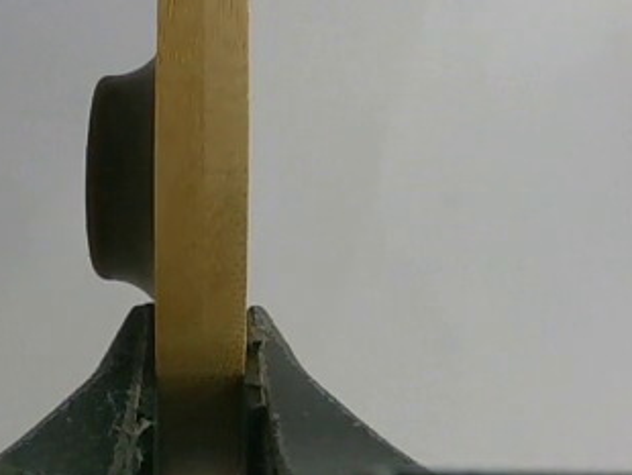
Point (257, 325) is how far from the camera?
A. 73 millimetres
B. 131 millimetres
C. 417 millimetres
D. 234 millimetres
B
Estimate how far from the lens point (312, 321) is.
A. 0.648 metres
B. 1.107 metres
A
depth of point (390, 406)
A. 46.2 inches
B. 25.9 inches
B
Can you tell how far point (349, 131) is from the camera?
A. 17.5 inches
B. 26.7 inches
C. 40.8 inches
B
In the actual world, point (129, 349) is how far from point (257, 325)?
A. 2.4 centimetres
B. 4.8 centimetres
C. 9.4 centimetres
A
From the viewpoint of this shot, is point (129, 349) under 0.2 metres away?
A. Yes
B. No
A
